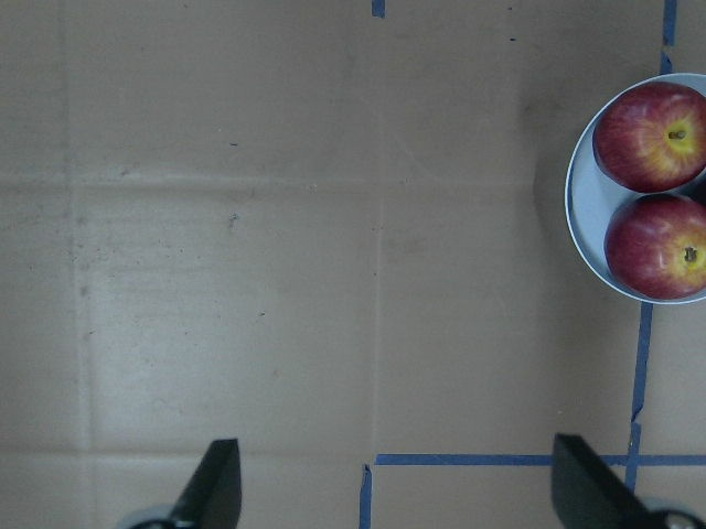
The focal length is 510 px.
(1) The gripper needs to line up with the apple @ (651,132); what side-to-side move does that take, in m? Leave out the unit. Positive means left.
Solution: -0.190
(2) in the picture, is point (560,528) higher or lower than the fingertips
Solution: Lower.
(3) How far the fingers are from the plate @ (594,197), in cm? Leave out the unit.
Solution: 33.5
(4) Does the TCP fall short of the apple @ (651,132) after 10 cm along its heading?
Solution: Yes.
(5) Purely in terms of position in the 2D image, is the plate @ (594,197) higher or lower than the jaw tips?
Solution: Higher.
